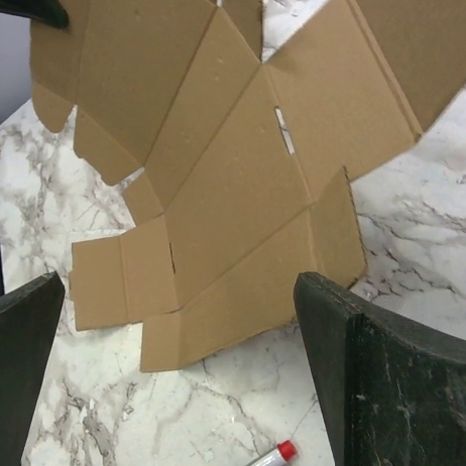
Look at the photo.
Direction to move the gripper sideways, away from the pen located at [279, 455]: left.
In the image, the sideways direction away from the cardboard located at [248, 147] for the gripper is left.
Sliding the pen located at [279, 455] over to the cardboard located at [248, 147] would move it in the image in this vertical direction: up.
